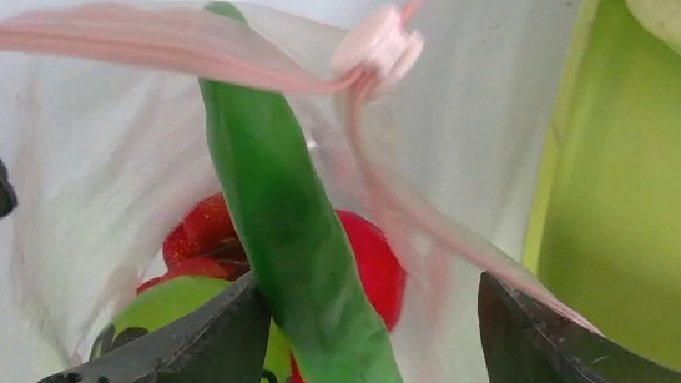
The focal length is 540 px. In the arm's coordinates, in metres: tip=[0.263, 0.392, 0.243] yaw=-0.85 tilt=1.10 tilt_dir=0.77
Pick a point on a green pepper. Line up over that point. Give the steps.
Green pepper: at (299, 282)
Spot straight below the gripper: (410, 316)
Error right in the image ≈ -0.016 m
Error up in the image ≈ -0.002 m
Image right, in the arm's axes = (cos(yaw), sin(yaw)) = (cos(-0.85), sin(-0.85)) = (0.660, -0.751)
Image up, in the arm's axes = (-sin(yaw), cos(yaw)) = (0.751, 0.660)
Move = error right × image right + error up × image up = -0.016 × (0.660, -0.751) + (-0.002) × (0.751, 0.660) = (-0.012, 0.011) m
Goal = tip + move = (0.263, 0.392) + (-0.012, 0.011) = (0.251, 0.403) m
Length of the move = √((-0.012)² + 0.011²) = 0.016 m
Lined up before moving (within 0.02 m)? 0.016 < 0.02, so yes
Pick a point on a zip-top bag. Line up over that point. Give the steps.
Zip-top bag: at (82, 159)
Spot straight below the gripper: (410, 316)
Error right in the image ≈ -0.237 m
Error up in the image ≈ 0.114 m
Image right, in the arm's axes = (cos(yaw), sin(yaw)) = (cos(-0.85), sin(-0.85)) = (0.660, -0.751)
Image up, in the arm's axes = (-sin(yaw), cos(yaw)) = (0.751, 0.660)
Move = error right × image right + error up × image up = -0.237 × (0.660, -0.751) + 0.114 × (0.751, 0.660) = (-0.071, 0.253) m
Goal = tip + move = (0.263, 0.392) + (-0.071, 0.253) = (0.192, 0.645) m
Length of the move = √((-0.071)² + 0.253²) = 0.263 m
Lined up before moving (within 0.02 m)? 0.263 ≥ 0.02, so no
